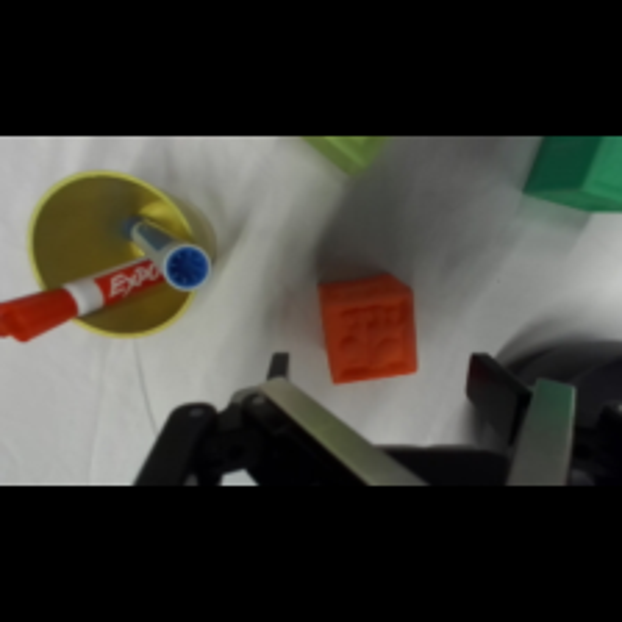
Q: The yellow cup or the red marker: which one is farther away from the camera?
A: The yellow cup
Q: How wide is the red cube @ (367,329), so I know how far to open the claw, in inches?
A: ~2 inches
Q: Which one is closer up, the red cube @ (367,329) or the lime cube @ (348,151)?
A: The lime cube
